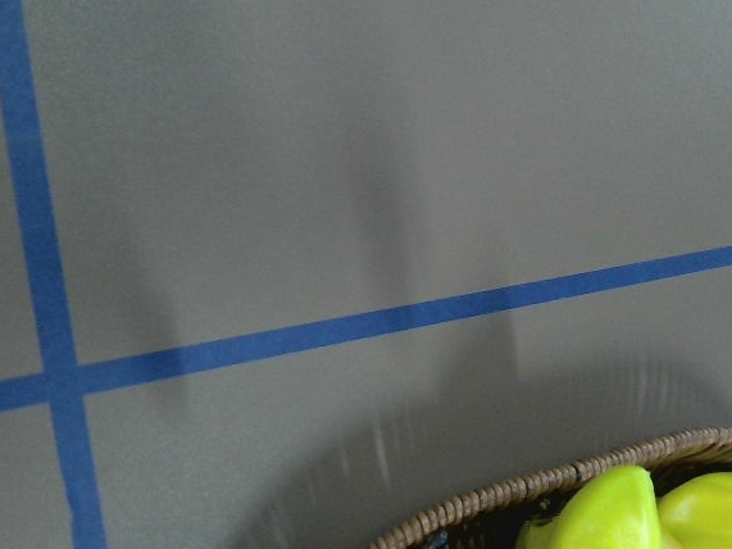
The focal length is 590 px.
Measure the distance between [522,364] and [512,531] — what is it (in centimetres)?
6.8

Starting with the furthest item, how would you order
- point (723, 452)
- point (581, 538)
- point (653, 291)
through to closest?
point (653, 291), point (723, 452), point (581, 538)

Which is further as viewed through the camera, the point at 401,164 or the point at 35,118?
the point at 401,164

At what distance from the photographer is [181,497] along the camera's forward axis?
20.6 cm

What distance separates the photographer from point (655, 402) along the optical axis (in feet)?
0.950

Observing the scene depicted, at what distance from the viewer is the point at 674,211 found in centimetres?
28.6

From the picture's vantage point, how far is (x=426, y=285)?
0.238 m

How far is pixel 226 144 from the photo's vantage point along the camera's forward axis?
0.205 meters

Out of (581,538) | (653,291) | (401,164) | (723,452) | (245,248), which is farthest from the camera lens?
(653,291)

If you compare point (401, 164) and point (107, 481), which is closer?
point (107, 481)

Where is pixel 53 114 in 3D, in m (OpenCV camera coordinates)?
(-0.098, -0.050, 0.185)

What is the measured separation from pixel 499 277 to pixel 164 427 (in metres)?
0.144

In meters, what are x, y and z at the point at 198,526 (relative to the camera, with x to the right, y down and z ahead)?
(-0.060, 0.090, 0.209)

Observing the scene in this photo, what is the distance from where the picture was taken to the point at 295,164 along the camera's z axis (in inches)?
8.44

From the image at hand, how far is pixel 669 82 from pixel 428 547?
23.4 cm

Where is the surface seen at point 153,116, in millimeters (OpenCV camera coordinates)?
(-70, -52, 195)

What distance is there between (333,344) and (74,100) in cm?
12.0

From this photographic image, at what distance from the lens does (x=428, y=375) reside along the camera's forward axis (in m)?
0.241

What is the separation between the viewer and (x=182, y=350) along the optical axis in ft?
0.668

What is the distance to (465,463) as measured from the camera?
250 millimetres

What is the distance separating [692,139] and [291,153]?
0.201 metres

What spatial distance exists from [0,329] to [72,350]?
0.85 inches
